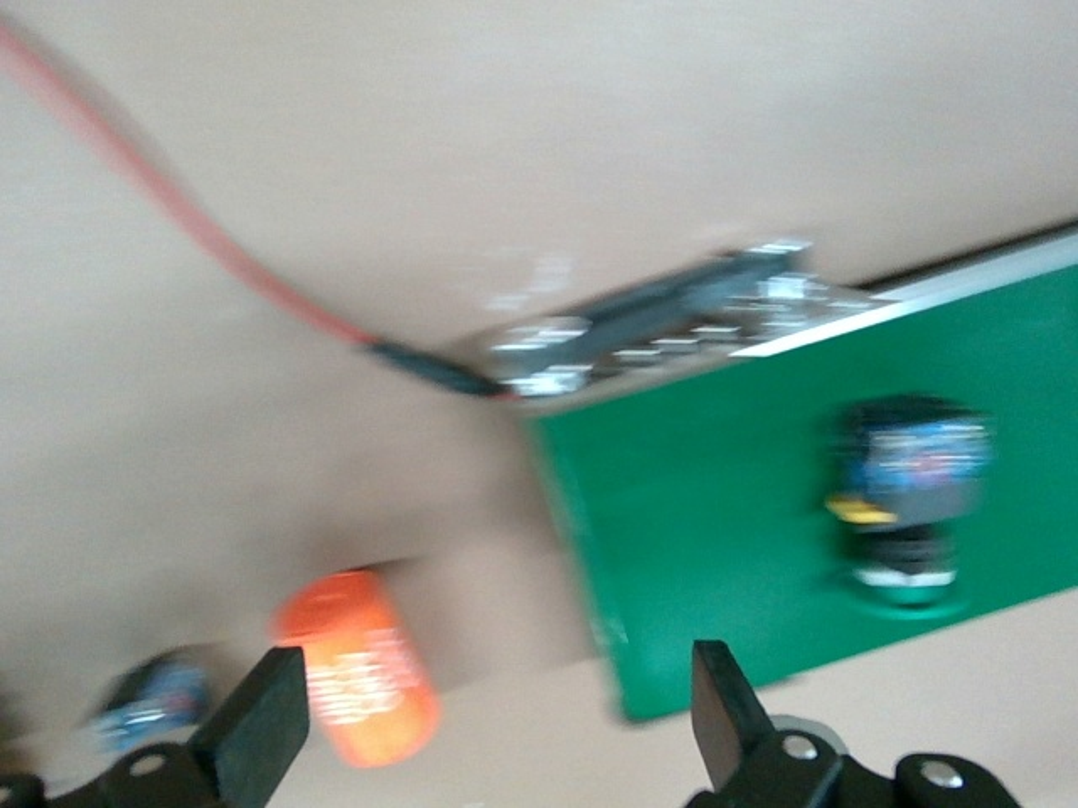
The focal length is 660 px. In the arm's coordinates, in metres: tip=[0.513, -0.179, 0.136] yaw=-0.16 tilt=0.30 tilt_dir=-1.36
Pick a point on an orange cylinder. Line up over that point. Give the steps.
Orange cylinder: at (373, 697)
Where the gripper would land: (484, 433)
Error right in the image ≈ -0.057 m
Error up in the image ≈ -0.106 m
Image right, in the arm's axes = (cos(yaw), sin(yaw)) = (cos(-0.16), sin(-0.16)) = (0.987, -0.159)
Image up, in the arm's axes = (-sin(yaw), cos(yaw)) = (0.159, 0.987)
Move = error right · image right + error up · image up = -0.057 · (0.987, -0.159) + (-0.106) · (0.159, 0.987) = (-0.073, -0.096) m
New position = tip + move = (0.513, -0.179) + (-0.073, -0.096) = (0.440, -0.275) m
Distance to move = √((-0.073)² + (-0.096)²) = 0.121 m
Lined up before the move (within 0.02 m)? 0.121 ≥ 0.02, so no
